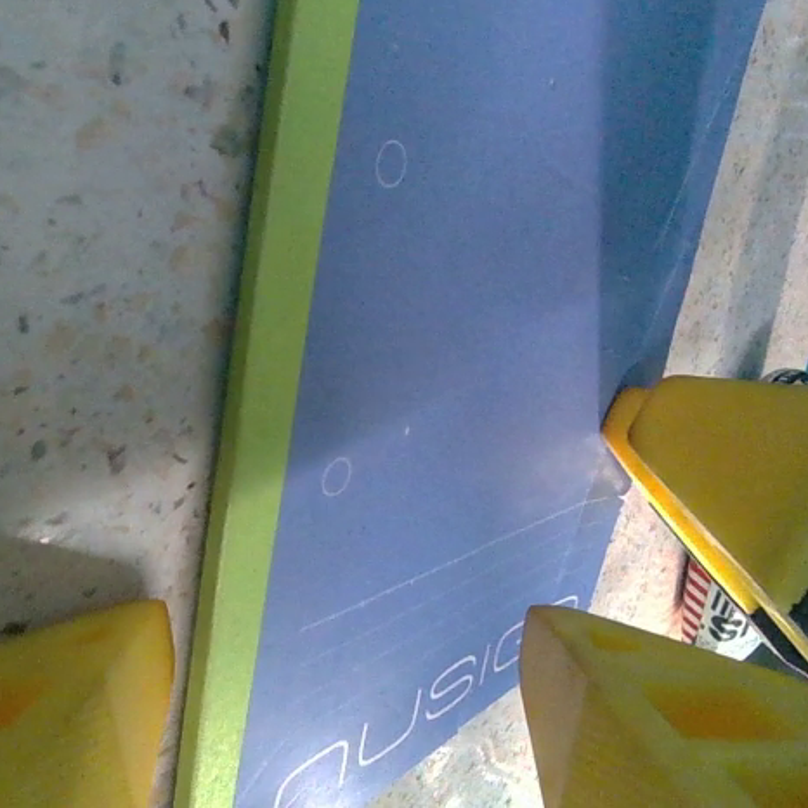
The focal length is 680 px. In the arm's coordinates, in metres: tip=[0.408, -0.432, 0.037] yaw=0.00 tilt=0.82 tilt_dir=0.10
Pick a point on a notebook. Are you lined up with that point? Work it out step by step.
Notebook: pixel (493, 288)
Where the gripper would land if lowered straight down: (261, 580)
Error right in the image ≈ 0.056 m
Error up in the image ≈ 0.036 m
Image right, in the arm's axes = (cos(yaw), sin(yaw)) = (cos(0.00), sin(0.00)) = (1.000, 0.000)
Image up, in the arm's axes = (-sin(yaw), cos(yaw)) = (0.000, 1.000)
Move = error right × image right + error up × image up = 0.056 × (1.000, 0.000) + 0.036 × (0.000, 1.000) = (0.056, 0.036) m
New position = tip + move = (0.408, -0.432) + (0.056, 0.036) = (0.464, -0.396) m
Length of the move = √(0.056² + 0.036²) = 0.067 m
Lined up (within 0.02 m)? 0.067 ≥ 0.02, so no
